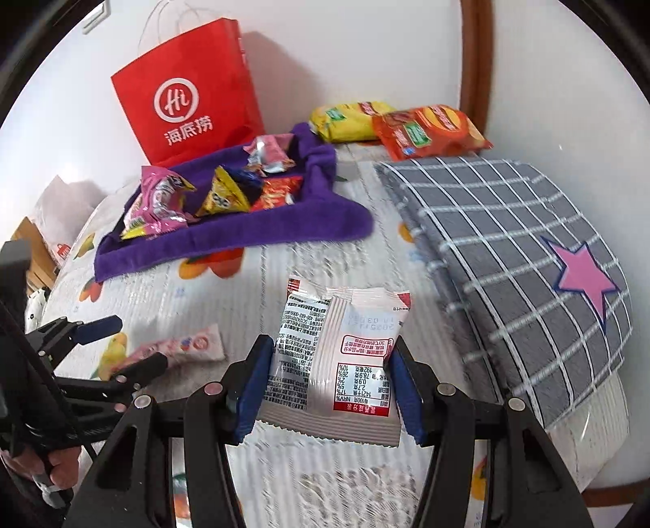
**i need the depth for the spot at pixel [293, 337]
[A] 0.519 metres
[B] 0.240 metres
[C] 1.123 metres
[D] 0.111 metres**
D

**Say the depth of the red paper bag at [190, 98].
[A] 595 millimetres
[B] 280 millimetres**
B

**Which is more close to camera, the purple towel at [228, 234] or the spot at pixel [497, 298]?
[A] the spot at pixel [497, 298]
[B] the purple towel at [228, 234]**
A

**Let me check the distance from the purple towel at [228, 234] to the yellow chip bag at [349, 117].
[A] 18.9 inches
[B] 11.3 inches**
B

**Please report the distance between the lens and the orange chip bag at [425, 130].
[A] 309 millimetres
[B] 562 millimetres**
A

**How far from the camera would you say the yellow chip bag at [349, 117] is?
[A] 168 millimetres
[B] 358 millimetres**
B

